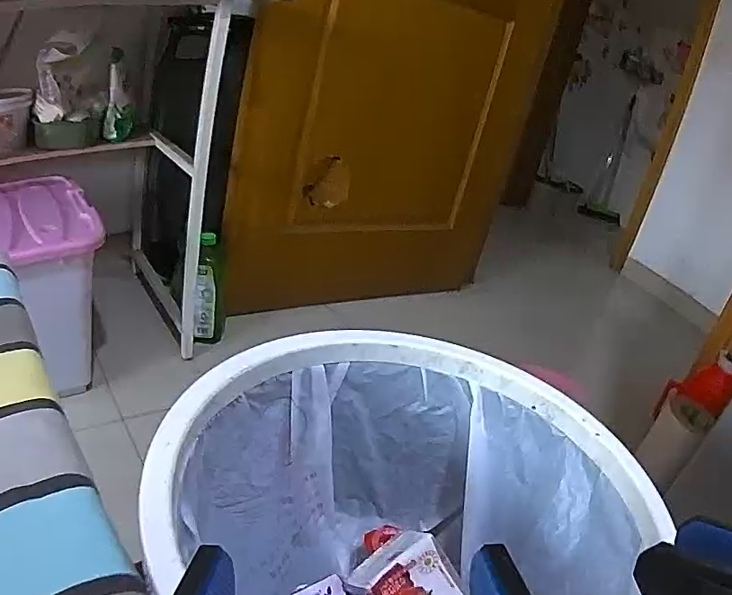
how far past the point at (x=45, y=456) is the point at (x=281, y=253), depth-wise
1076 mm.
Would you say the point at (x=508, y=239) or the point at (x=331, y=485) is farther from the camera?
The point at (x=508, y=239).
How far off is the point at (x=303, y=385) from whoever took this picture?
297 mm.
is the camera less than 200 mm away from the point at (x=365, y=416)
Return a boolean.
False
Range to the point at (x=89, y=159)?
1152 mm.
